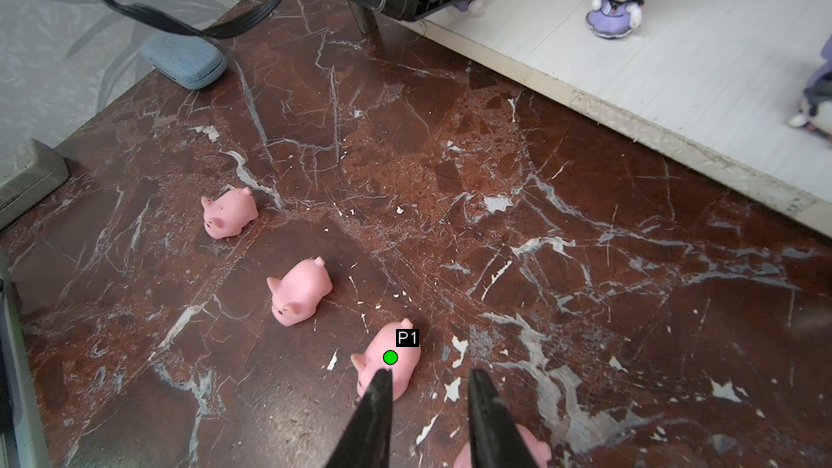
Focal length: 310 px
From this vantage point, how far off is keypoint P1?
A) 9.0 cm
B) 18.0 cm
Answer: B
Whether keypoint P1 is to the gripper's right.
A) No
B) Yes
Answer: A
